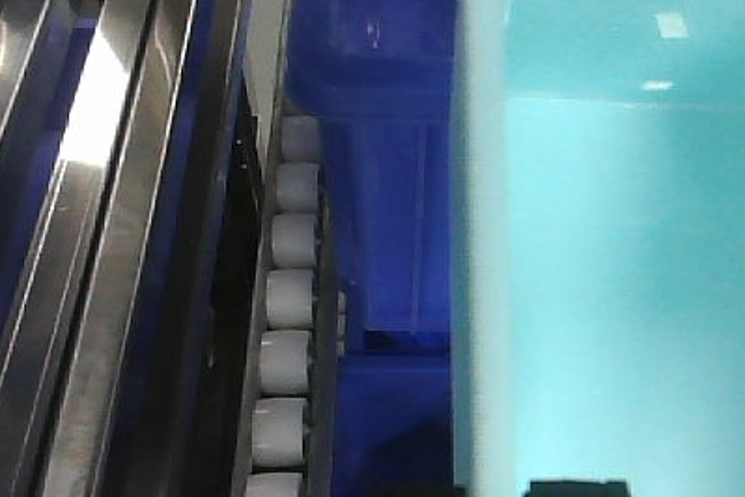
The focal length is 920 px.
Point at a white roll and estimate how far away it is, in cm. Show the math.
Location: (279, 417)
Opposite edges: (279, 398), (279, 468)
Apparent size = 468 - 398 = 70 px
Physical size ~ 3.2 cm
Depth = focal length * physical size / apparent size = 920 * 3.2 / 70 = 42.1 cm
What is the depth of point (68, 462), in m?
0.377
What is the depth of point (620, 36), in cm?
24.3
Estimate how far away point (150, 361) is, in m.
0.430
